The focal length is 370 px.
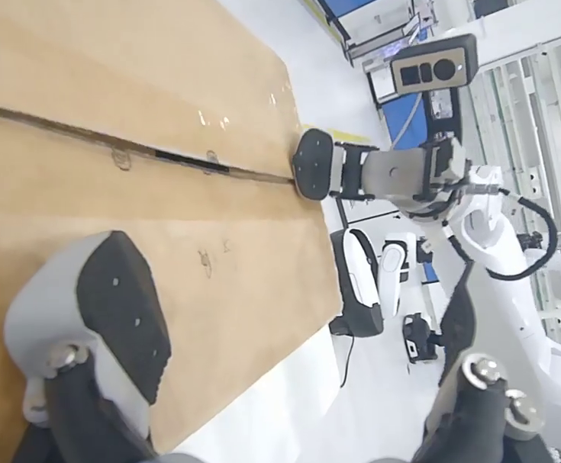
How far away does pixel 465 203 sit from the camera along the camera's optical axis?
37.2cm

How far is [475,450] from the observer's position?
0.07 meters

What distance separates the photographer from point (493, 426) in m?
0.07

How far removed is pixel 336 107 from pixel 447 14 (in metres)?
3.85

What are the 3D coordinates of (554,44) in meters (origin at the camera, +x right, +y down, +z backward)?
(4.199, -2.884, -5.541)

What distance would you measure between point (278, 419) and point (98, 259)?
0.50 meters

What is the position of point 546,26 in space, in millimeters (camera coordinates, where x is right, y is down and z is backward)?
(3947, -3070, -5375)

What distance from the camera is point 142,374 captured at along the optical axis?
97 millimetres

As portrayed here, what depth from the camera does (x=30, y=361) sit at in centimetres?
7.8

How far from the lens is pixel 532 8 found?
5.39 metres

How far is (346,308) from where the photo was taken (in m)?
2.20

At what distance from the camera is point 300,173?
1.013ft

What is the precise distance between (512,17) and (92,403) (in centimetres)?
735.2

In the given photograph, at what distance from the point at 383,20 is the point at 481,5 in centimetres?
230.0

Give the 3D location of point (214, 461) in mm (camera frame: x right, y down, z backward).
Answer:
(-72, 249, -376)

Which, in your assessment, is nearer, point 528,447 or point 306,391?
point 528,447

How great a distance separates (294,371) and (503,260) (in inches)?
13.81

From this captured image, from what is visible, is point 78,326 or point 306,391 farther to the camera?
point 306,391

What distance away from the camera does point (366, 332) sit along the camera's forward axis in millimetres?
2282

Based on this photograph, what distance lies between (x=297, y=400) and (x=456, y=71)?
50.3 centimetres
